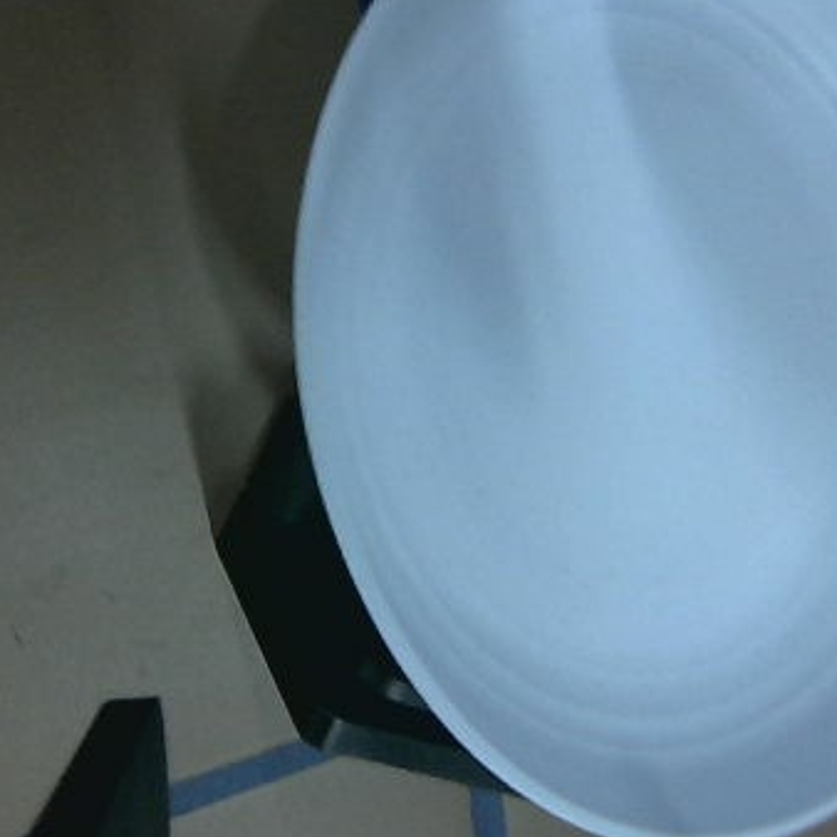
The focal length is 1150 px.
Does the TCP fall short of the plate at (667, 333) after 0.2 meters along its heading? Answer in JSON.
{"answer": false}
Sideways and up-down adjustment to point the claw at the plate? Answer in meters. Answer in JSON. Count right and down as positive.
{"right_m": 0.047, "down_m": -0.040}
